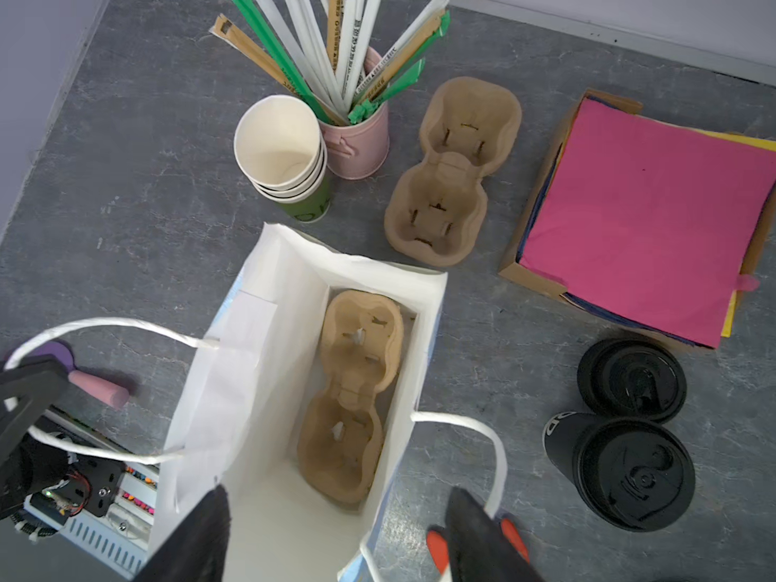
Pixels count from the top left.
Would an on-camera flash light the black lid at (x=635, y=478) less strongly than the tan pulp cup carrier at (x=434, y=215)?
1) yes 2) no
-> 2
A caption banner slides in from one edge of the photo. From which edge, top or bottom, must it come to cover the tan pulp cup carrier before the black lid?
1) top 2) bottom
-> 1
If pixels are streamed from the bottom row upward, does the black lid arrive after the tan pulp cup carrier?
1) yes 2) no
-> 2
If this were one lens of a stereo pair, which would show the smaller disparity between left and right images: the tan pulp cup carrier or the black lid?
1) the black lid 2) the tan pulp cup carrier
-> 2
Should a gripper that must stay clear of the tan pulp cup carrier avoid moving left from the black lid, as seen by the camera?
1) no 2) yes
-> 2
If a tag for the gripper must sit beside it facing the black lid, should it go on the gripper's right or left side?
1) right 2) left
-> 1
